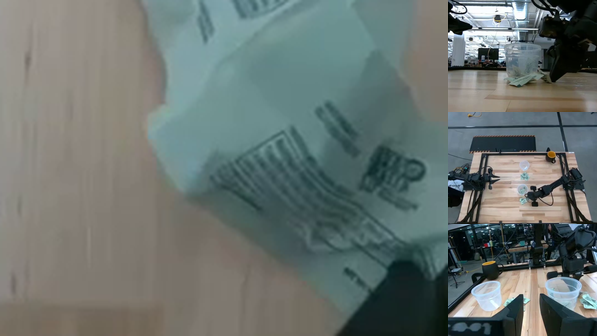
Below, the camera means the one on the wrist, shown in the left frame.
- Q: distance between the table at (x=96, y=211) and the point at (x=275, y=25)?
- Approximately 3.7 centimetres
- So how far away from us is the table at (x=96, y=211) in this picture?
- Approximately 10.7 centimetres
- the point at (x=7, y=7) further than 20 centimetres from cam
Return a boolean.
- False
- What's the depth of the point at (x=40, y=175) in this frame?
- Approximately 11.0 centimetres
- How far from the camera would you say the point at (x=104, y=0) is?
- Approximately 11.1 centimetres
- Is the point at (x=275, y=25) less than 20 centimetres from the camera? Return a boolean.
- True
